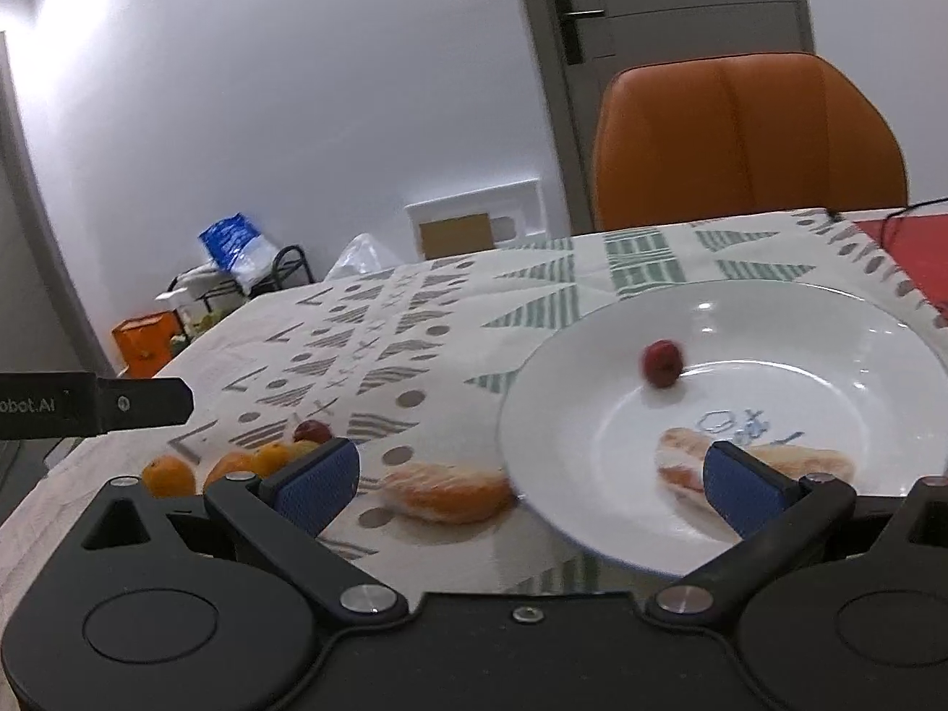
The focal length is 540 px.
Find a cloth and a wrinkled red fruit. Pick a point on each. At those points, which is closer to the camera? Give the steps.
Cloth: at (406, 360), depth ≈ 37.5 cm
Wrinkled red fruit: at (663, 363), depth ≈ 28.3 cm
Depths: 28.3 < 37.5
Closer: wrinkled red fruit
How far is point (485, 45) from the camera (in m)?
1.572
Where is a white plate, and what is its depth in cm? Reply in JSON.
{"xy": [800, 363], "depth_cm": 26.7}
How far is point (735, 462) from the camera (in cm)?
11.3
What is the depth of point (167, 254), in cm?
204.4
